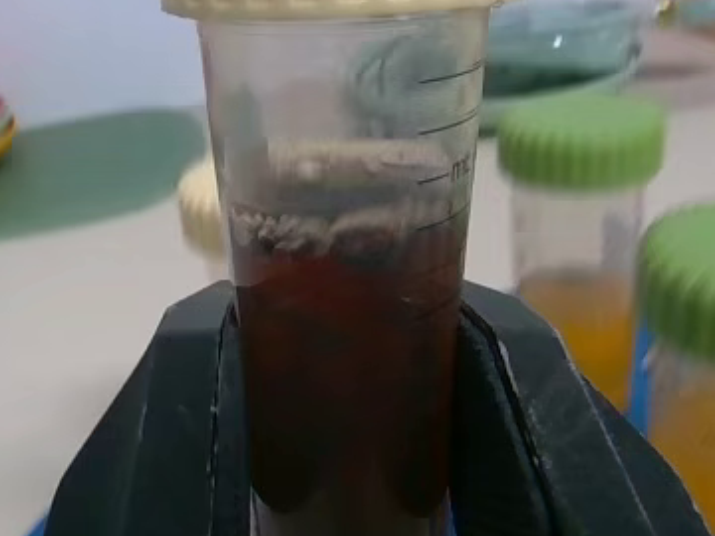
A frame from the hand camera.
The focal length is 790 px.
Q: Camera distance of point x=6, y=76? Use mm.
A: About 567 mm
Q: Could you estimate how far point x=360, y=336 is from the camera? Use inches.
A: About 2.9 in
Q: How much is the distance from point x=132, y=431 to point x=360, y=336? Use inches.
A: About 0.9 in
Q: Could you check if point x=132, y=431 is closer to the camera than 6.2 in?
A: Yes
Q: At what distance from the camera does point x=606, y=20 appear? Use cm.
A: About 50.0 cm
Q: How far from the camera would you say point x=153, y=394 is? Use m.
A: About 0.071 m
